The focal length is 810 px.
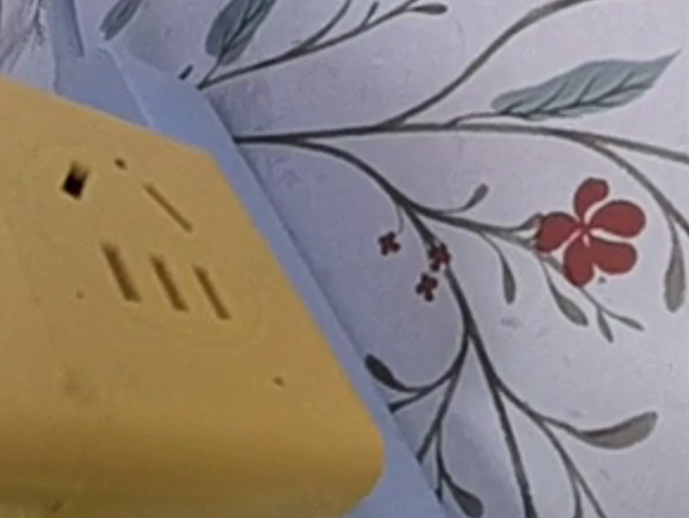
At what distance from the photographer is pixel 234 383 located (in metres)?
0.078

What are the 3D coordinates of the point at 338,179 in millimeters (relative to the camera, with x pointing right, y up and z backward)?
(-1, 14, -140)

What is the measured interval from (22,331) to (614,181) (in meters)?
0.082

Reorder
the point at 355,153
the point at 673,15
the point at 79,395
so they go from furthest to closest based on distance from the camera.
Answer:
the point at 355,153, the point at 673,15, the point at 79,395

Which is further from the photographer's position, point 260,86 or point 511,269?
point 260,86

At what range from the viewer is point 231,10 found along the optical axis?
166 millimetres

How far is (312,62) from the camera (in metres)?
0.149

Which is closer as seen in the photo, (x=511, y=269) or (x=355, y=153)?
(x=511, y=269)

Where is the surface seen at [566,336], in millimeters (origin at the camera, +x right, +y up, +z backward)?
(31, -10, -110)

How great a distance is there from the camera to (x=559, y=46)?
0.119 m

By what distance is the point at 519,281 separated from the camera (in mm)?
116

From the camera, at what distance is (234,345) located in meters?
0.083

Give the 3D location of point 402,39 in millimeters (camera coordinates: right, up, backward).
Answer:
(10, 38, -137)

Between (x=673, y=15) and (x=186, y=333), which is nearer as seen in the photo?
(x=186, y=333)

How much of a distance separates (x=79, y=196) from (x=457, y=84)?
6.8cm

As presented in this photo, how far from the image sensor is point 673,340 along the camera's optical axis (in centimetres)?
10.0

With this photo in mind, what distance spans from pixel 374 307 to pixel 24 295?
2.87 inches

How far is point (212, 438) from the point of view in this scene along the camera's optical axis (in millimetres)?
70

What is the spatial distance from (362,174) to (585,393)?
5.3 centimetres

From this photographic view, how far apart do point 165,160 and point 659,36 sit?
0.235 ft

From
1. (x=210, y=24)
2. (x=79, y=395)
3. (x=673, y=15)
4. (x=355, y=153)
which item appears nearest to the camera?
(x=79, y=395)

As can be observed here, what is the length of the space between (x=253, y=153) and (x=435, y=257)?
0.153 ft

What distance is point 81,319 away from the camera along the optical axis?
68 mm
